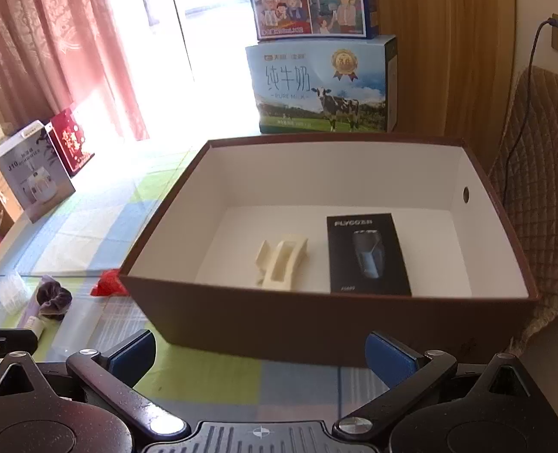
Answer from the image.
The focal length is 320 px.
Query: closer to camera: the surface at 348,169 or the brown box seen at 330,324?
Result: The brown box seen at 330,324
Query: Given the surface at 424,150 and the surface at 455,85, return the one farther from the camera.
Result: The surface at 455,85
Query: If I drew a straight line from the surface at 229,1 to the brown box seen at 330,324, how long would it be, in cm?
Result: About 176.3 cm
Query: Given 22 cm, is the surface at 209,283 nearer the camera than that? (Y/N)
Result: N
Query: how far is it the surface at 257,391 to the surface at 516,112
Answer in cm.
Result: About 77.8 cm
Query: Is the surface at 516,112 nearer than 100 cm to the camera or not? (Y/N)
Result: Y
